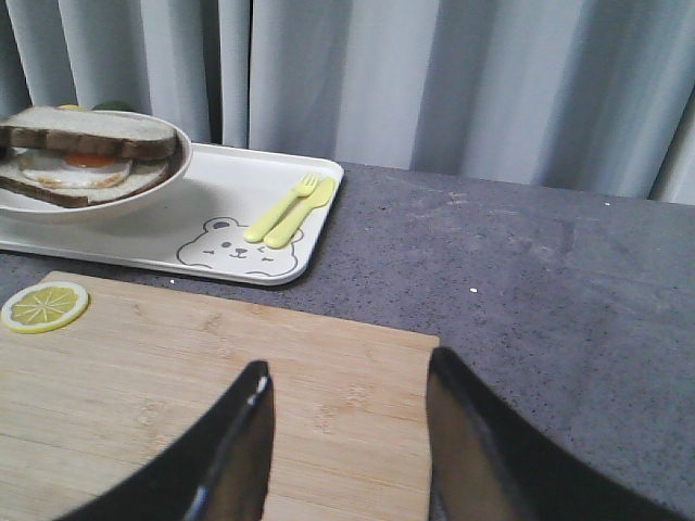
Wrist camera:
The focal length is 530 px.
> If I add a logo on one half, which half keeps it off the part of the wooden board at (102, 390), right or left?
right
> If this photo were mirrored horizontally, on which side of the bread at (126, 136) would the gripper appear, left or right?
left
